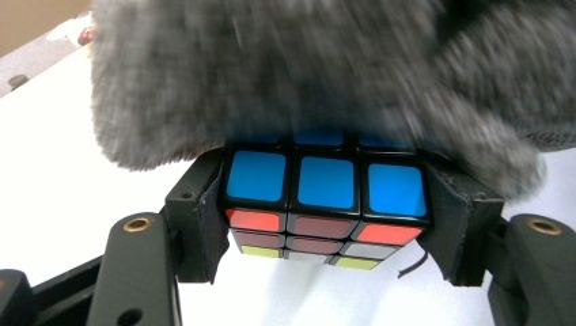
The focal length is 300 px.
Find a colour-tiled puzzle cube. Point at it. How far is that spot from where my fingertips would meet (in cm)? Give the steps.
Where the fingertips would meet: pixel (313, 182), depth: about 11.4 cm
Colour-tiled puzzle cube: pixel (326, 204), depth: about 8.2 cm
Ahead = object depth - fingertip depth = 8.2 - 11.4 = -3.2 cm
Right of the fingertips: about 0.1 cm
Down from the fingertips: about 0.4 cm
Total distance = sqrt(ahead^2 + right^2 + down^2) = sqrt((-3.2)^2 + 0.1^2 + 0.4^2) = 3.2 cm
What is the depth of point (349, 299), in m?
0.164
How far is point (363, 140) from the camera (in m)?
0.090
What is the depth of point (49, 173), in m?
0.254
